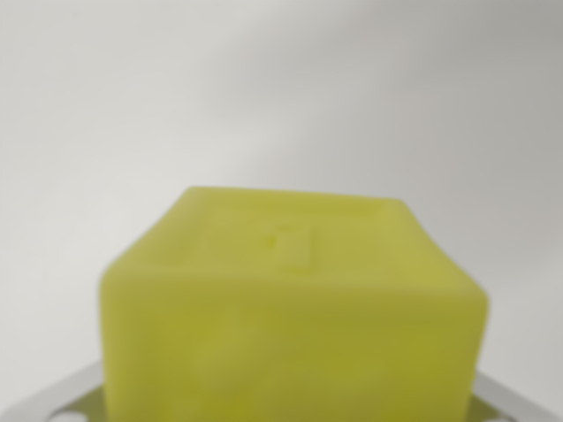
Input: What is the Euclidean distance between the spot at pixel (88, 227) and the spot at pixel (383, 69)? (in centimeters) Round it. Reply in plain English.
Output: Straight-line distance, the spot at pixel (88, 227) to the spot at pixel (383, 69): 23 centimeters.
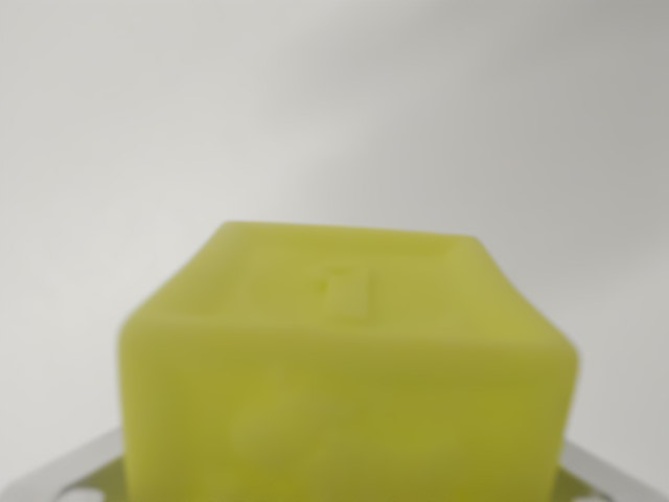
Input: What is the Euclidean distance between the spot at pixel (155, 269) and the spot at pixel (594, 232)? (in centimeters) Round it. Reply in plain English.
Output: Straight-line distance, the spot at pixel (155, 269) to the spot at pixel (594, 232): 31 centimeters.
